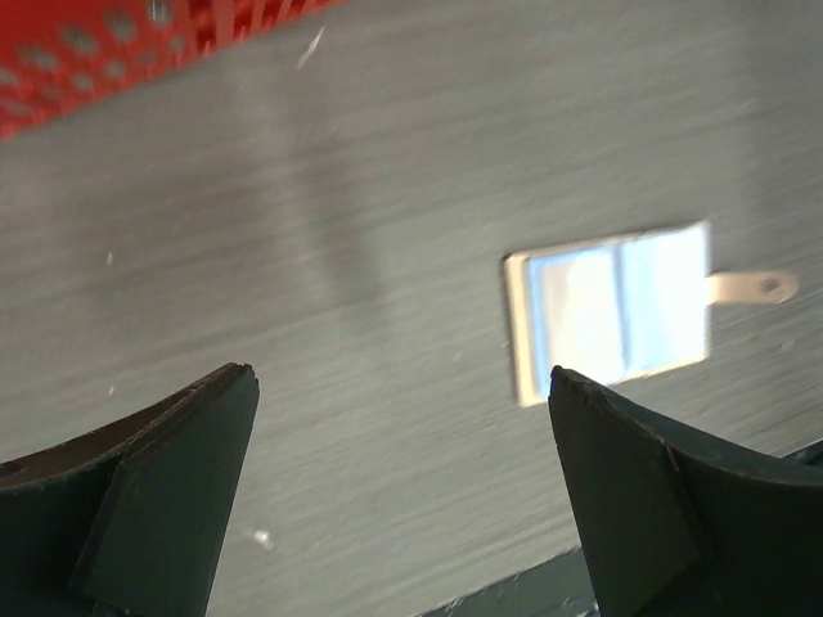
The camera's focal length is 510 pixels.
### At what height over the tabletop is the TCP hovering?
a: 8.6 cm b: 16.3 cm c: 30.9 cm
b: 16.3 cm

